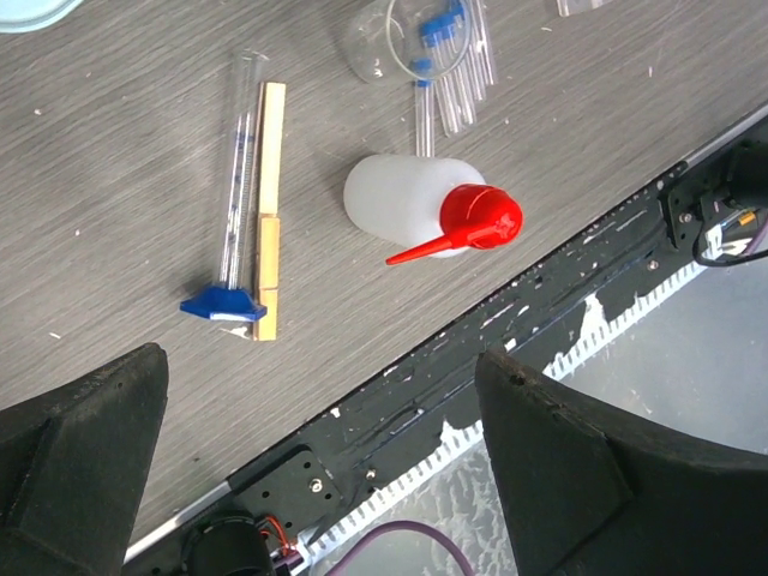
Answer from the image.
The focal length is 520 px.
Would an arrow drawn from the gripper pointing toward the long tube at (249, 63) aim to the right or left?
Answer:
left
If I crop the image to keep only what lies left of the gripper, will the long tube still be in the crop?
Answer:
yes
